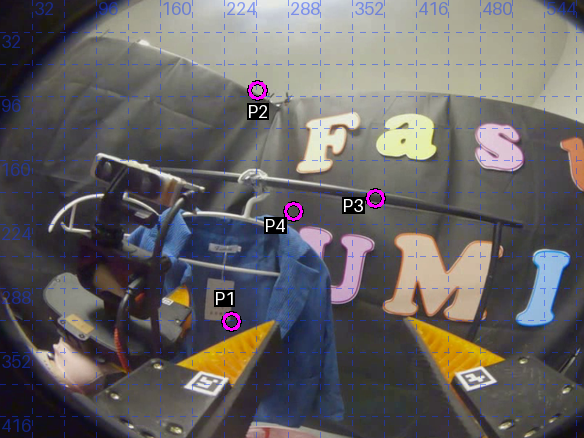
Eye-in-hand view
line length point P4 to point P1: 63 cm
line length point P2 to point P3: 131 cm
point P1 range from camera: 37 cm
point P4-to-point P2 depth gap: 30 cm
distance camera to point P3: 35 cm
